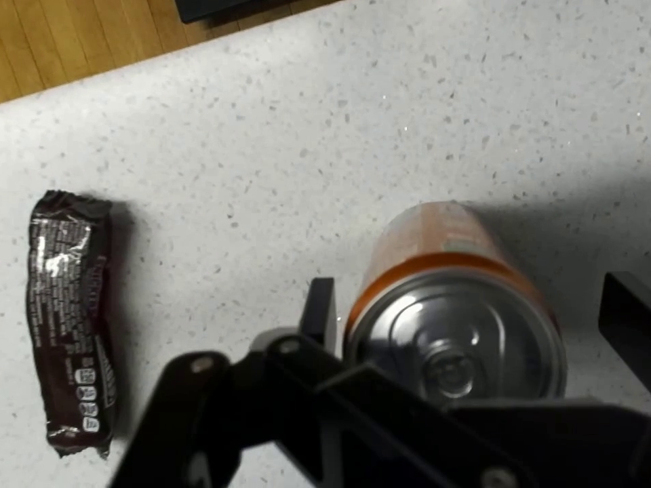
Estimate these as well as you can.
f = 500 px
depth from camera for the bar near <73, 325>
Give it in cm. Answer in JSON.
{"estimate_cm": 21.1}

